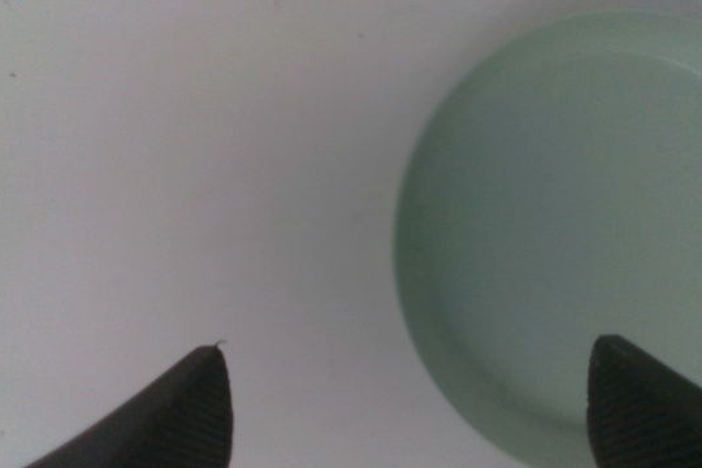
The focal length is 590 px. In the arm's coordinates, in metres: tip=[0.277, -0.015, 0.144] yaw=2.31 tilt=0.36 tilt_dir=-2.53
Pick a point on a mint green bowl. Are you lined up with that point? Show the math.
Mint green bowl: pixel (601, 215)
Spot straight below the gripper: (389, 297)
Gap right in the image ≈ 0.089 m
Gap up in the image ≈ 0.030 m
Image right, in the arm's axes = (cos(yaw), sin(yaw)) = (cos(2.31), sin(2.31)) = (-0.674, 0.739)
Image up, in the arm's axes = (-sin(yaw), cos(yaw)) = (-0.739, -0.674)
Move = gap right * image right + gap up * image up = 0.089 * (-0.674, 0.739) + 0.030 * (-0.739, -0.674) = (-0.082, 0.046) m
Target = tip + move = (0.277, -0.015) + (-0.082, 0.046) = (0.195, 0.031) m
Length of the move = sqrt((-0.082)^2 + 0.046^2) = 0.094 m
Lined up (within 0.02 m)? 0.094 >= 0.02, so no
